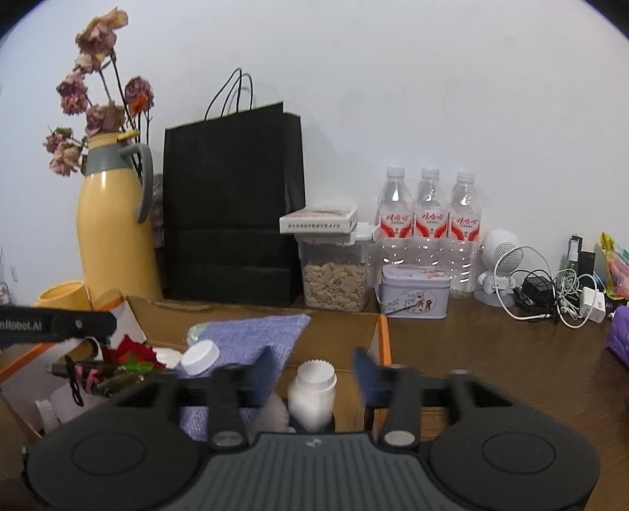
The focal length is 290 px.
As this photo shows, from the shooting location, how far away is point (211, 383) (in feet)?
0.267

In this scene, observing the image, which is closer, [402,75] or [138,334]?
[138,334]

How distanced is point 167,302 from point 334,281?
239 millimetres

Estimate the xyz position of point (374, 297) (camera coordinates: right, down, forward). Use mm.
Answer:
(100, 23, 482)

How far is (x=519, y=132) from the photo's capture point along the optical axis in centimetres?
40.2

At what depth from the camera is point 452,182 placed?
0.468 meters

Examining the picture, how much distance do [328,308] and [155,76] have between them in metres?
0.683

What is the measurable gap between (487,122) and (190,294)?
0.653m

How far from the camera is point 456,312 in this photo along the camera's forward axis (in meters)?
0.437

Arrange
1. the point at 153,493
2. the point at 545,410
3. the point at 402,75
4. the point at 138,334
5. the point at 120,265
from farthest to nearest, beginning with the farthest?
the point at 402,75 > the point at 120,265 > the point at 138,334 > the point at 545,410 > the point at 153,493

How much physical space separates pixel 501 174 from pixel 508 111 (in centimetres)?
13.4

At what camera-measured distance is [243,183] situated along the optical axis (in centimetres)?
43.8

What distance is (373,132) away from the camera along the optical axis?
472 millimetres

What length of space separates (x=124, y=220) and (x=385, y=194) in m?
0.432

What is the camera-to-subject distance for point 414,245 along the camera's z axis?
1.560 ft

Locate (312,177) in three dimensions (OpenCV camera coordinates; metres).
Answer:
(-0.005, -0.198, 0.524)

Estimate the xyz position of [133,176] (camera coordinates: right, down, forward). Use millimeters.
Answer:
(-298, -176, 390)

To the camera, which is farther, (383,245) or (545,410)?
(383,245)

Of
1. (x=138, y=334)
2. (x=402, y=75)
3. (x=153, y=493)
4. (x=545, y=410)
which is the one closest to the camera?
(x=153, y=493)

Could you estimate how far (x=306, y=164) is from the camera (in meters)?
0.517

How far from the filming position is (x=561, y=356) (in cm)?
28.2

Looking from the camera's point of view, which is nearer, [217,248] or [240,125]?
[240,125]

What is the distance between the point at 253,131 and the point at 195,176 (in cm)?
13.5
